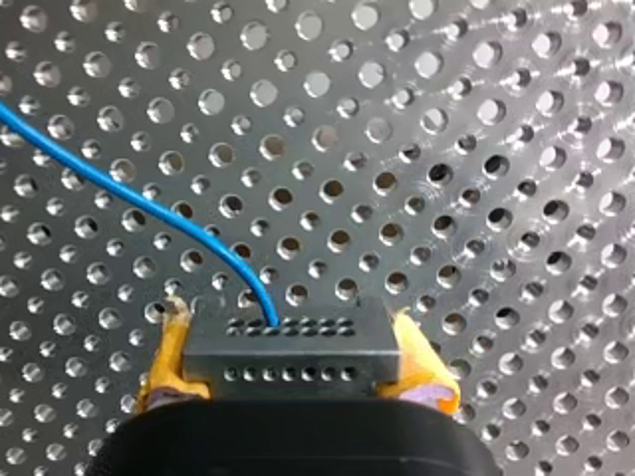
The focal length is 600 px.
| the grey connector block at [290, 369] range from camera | 11.9 centimeters |
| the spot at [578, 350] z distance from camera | 24.3 centimeters |
